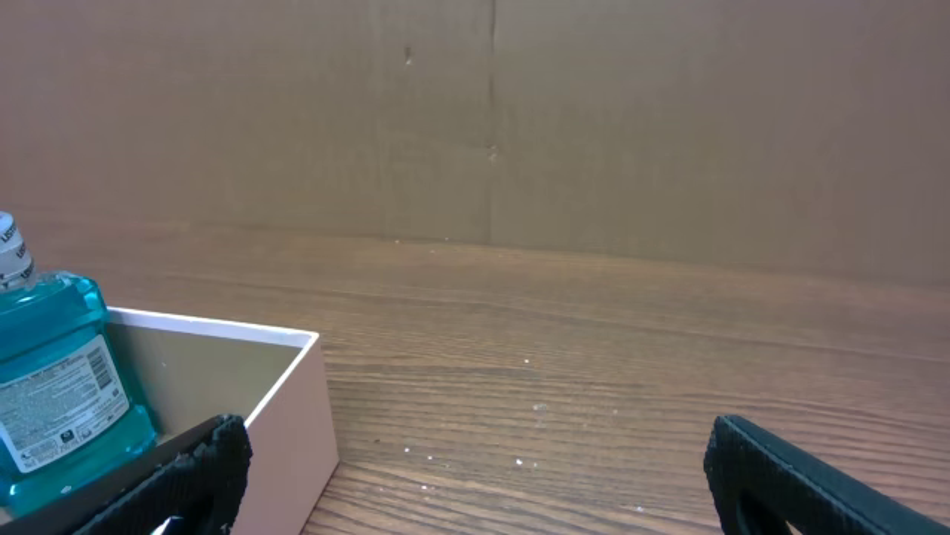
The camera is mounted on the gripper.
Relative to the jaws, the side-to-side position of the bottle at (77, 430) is 8.8 in to the left.
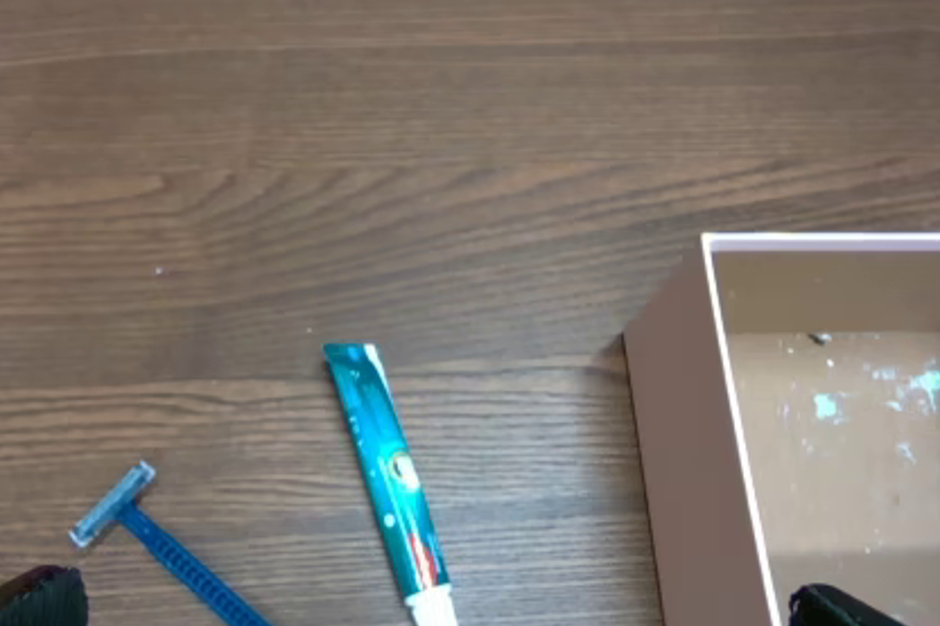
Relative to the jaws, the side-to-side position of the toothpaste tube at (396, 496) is 0.6 in to the left.
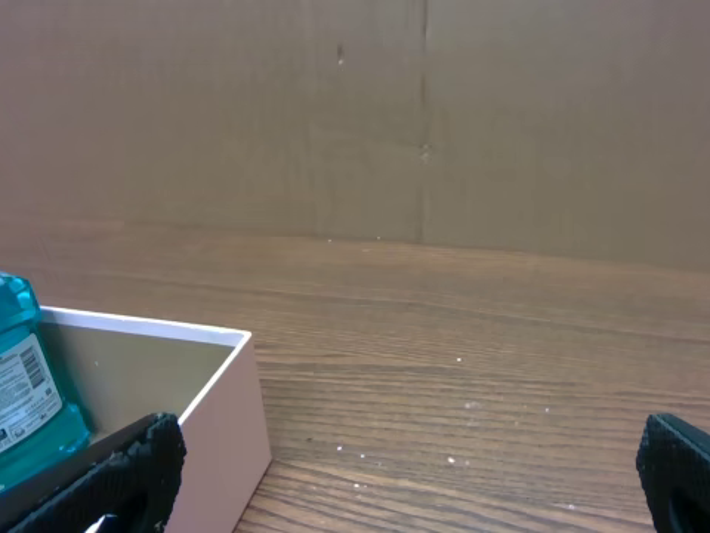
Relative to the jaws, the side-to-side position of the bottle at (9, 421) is 8.8 in to the left.
